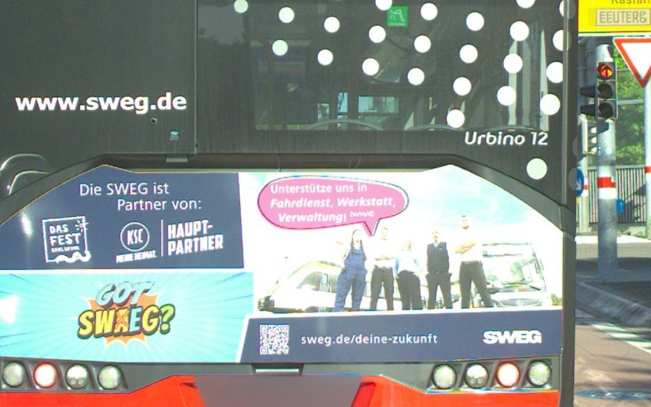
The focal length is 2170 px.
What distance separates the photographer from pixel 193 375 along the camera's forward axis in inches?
358

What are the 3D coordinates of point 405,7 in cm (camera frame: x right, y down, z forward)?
(33, -81, 905)

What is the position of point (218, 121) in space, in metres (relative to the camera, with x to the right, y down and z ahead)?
(-0.45, -0.34, 9.05)

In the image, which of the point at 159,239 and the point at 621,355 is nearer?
the point at 159,239

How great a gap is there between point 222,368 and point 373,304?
0.69m

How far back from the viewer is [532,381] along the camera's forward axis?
9.09m

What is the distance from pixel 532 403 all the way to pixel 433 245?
78 centimetres

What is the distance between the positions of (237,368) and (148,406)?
0.40 meters

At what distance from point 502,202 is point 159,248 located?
1.45 meters

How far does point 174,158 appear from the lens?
904 centimetres

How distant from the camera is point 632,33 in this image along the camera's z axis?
101 feet

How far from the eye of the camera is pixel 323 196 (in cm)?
922

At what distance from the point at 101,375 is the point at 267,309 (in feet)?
2.46

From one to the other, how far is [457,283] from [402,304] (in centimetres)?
25

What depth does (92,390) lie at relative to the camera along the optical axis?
9.11 m

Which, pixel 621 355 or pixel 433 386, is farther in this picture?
pixel 621 355

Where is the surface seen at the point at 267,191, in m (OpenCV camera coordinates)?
(-0.24, -0.05, 9.05)

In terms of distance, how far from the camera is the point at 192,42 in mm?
8983

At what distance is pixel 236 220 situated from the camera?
903cm

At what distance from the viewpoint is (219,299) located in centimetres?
908
